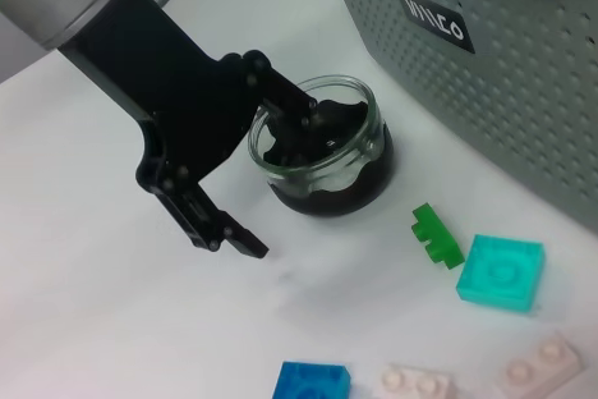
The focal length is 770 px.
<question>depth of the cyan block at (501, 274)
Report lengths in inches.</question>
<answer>13.9 inches.</answer>
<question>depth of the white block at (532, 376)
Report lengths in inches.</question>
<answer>12.6 inches.</answer>
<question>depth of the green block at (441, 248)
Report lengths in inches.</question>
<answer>14.8 inches.</answer>
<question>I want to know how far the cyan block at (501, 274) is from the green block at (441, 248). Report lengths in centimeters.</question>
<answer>3.2 centimeters.</answer>
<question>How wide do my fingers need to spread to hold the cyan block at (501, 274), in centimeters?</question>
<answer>3.3 centimeters.</answer>
